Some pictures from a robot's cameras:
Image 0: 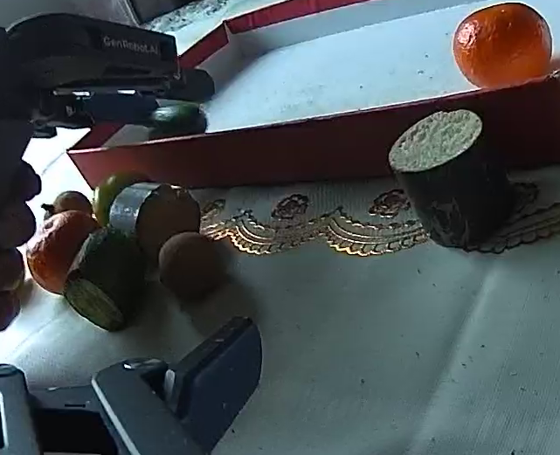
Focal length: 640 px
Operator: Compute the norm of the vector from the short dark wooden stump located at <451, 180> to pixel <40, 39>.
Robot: My estimate is 17.9 cm.
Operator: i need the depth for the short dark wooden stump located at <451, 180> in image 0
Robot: That's 20.0 cm.
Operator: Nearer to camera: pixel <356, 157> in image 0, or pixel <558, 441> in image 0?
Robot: I'd say pixel <558, 441> in image 0.
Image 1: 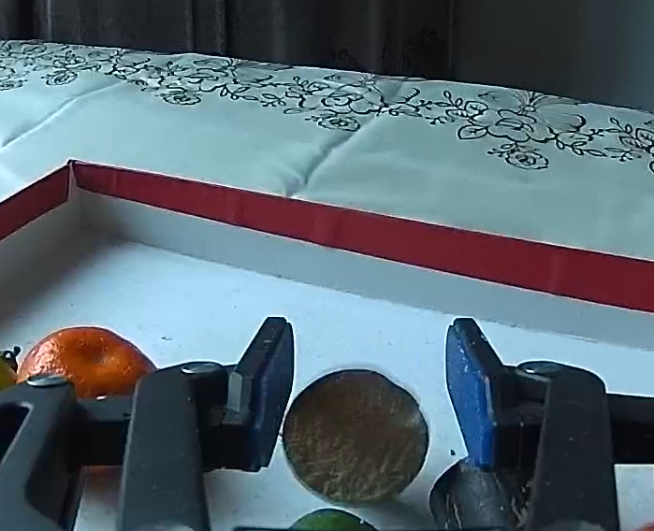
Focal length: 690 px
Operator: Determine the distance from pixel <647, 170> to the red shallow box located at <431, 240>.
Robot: They're about 20.1 cm apart.
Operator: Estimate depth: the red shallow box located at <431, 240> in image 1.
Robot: About 26.0 cm from the camera.
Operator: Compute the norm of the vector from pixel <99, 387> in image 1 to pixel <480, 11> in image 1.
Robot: About 114.5 cm apart.
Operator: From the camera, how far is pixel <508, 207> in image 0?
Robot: Somewhere near 21.1 cm.
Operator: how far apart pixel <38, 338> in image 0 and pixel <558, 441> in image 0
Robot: Around 24.3 cm, point to point.
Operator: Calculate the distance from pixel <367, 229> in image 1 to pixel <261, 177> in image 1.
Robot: Close to 12.0 cm.
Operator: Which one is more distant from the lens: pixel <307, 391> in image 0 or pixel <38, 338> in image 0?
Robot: Farther: pixel <38, 338> in image 0
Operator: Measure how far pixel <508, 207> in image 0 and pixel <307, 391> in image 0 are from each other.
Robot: ~9.1 cm
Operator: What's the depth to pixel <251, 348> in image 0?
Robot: The depth is 12.8 cm.
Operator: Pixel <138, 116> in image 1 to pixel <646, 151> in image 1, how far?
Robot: 33.0 cm
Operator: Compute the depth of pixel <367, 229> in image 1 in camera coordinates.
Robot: Close to 26.8 cm.
